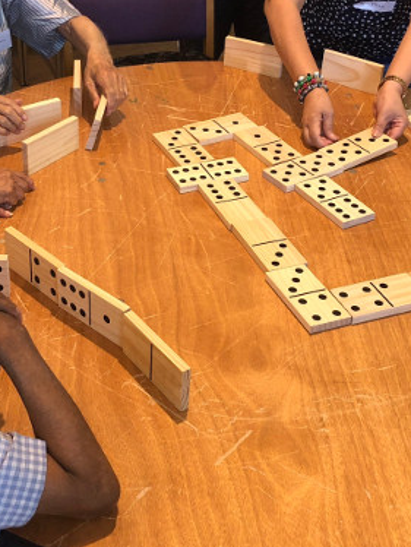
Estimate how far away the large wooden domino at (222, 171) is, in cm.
206.4
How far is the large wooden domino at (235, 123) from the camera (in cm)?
229.5
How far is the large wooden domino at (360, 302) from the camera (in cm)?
163.6
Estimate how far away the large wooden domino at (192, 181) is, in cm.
203.1
